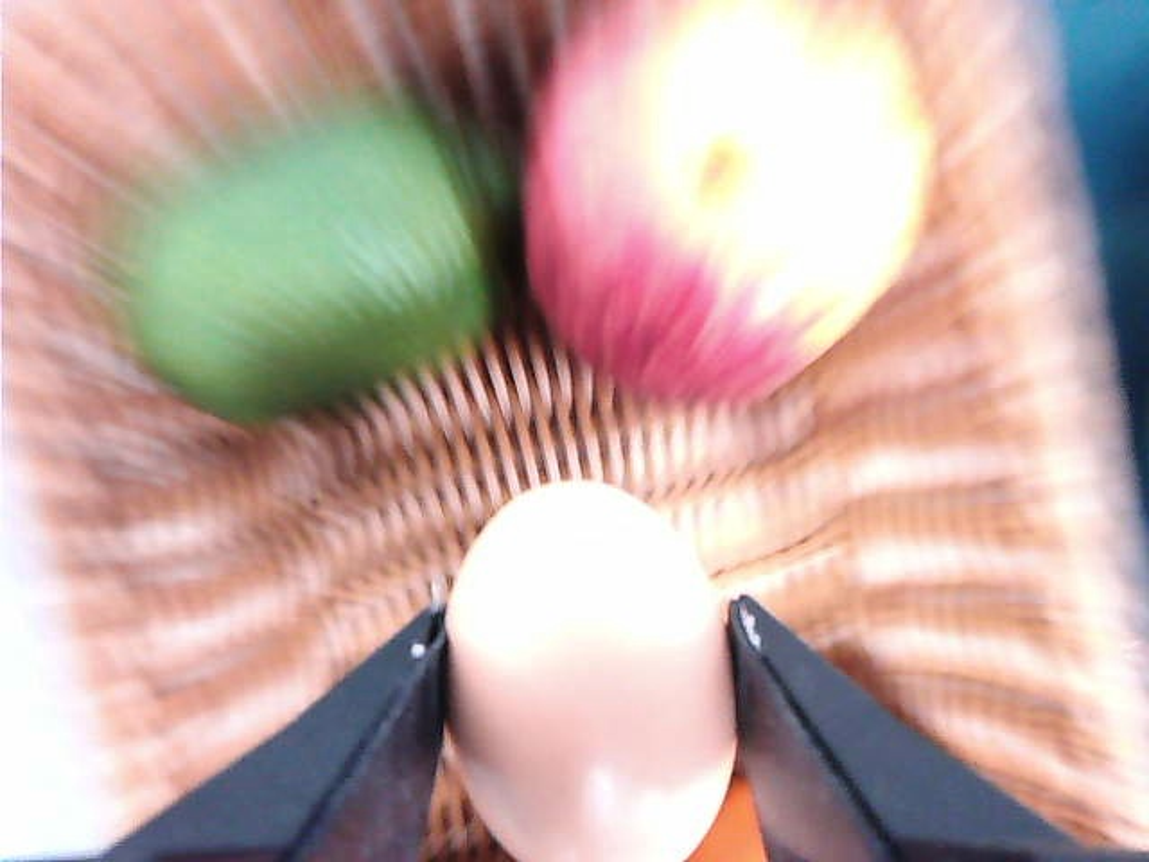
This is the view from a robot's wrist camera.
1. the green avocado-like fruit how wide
Roughly 5.1cm.
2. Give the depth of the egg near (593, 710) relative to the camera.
Roughly 9.9cm.
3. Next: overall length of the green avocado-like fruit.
Roughly 8.0cm.
